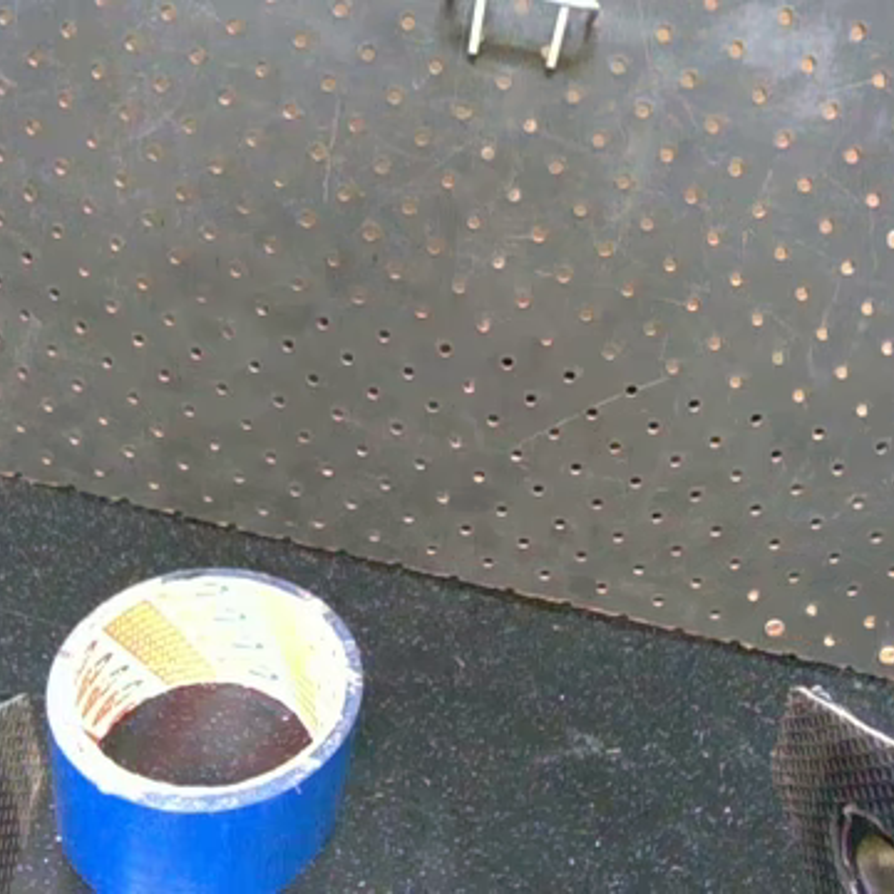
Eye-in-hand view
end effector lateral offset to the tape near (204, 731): 7 centimetres to the left
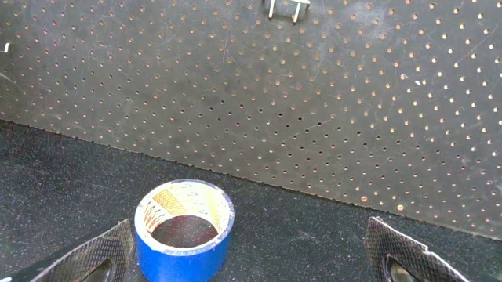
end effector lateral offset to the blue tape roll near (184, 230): 7 centimetres to the left
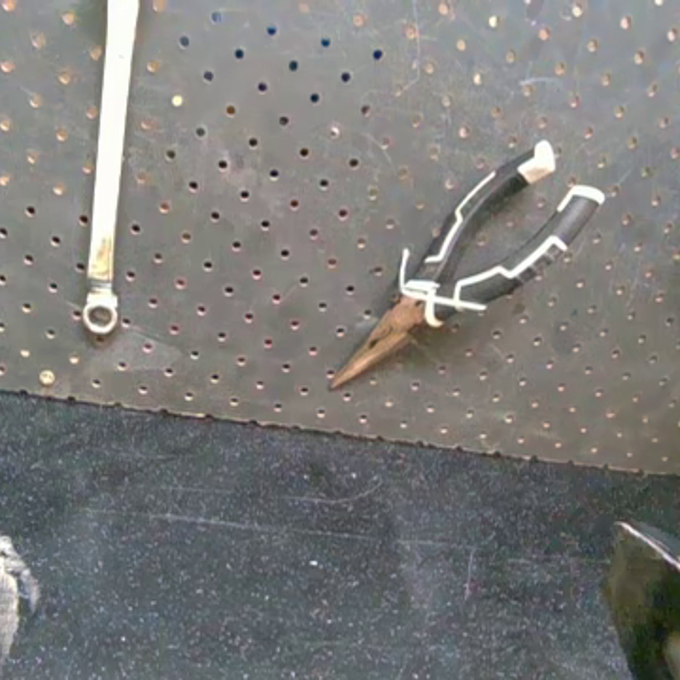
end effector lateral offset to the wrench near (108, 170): 10 centimetres to the left
